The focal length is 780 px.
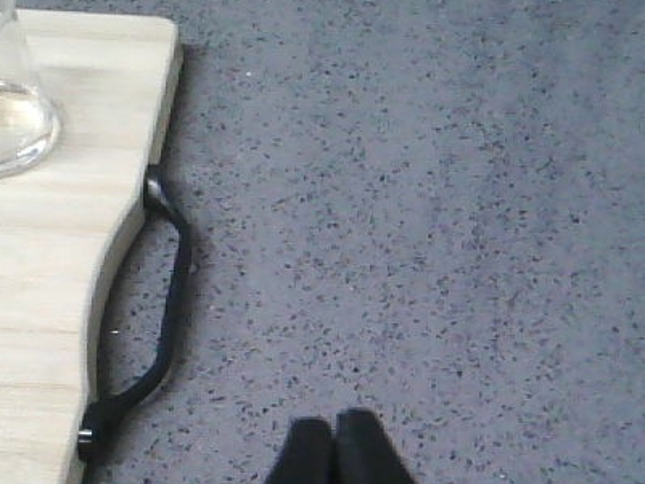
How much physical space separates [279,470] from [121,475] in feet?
0.532

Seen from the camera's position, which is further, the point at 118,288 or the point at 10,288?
the point at 118,288

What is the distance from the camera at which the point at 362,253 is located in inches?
11.49

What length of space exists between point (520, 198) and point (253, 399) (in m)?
0.133

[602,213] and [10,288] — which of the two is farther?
[602,213]

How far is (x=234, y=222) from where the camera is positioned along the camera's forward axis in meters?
0.299

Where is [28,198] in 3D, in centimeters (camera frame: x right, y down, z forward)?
(-10.4, -1.5, 28.2)

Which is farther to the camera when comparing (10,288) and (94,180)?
(94,180)

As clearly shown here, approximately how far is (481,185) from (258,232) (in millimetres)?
91

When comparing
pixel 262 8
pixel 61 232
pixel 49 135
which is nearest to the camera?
pixel 61 232

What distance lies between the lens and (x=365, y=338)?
271 mm

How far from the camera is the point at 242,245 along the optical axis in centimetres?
29.3

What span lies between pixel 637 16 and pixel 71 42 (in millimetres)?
260

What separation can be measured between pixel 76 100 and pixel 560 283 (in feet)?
0.646

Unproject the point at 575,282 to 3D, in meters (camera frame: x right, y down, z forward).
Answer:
(0.092, 0.015, 0.286)

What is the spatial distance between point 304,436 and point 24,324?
0.568 ft

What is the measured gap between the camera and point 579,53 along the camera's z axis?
361mm

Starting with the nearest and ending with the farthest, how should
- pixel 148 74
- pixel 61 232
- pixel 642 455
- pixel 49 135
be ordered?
pixel 642 455 < pixel 61 232 < pixel 49 135 < pixel 148 74

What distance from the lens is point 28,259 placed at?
0.873ft

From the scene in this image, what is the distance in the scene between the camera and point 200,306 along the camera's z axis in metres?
0.277

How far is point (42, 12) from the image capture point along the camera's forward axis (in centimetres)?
34.2

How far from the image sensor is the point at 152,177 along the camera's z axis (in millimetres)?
293

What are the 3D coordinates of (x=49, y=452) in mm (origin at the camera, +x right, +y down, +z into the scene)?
(-78, 60, 226)
